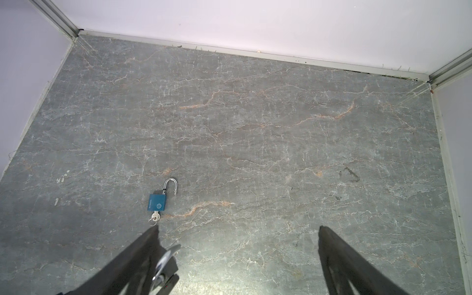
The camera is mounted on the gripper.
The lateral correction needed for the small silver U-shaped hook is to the left.
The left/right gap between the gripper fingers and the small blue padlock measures 0.187 m to the left.
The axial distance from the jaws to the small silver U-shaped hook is 0.265 m.
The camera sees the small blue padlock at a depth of 0.384 m.
